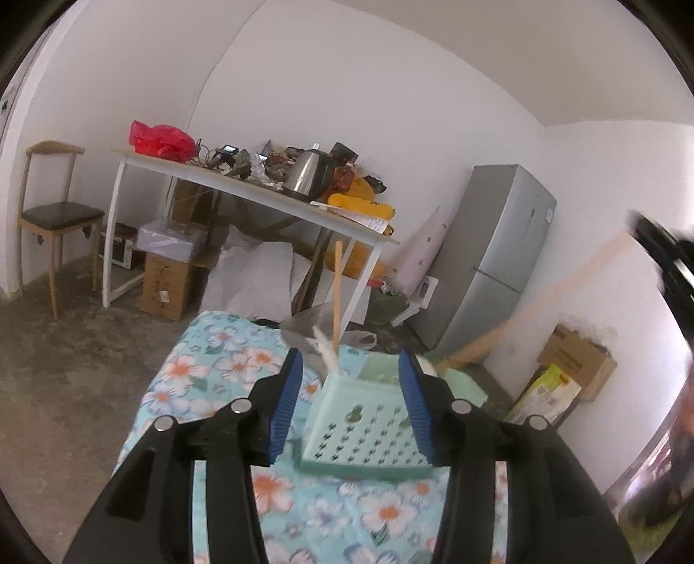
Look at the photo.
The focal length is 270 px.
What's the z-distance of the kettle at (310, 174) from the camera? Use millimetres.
Roughly 937 mm.
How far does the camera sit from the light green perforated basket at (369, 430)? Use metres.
Roughly 0.238 m from the viewpoint.
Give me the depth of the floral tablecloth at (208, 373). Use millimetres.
Depth: 307 mm.
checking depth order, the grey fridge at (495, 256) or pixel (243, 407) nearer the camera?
Pixel (243, 407).
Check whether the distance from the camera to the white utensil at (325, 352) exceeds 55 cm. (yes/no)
no
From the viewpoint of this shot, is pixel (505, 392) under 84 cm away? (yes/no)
no
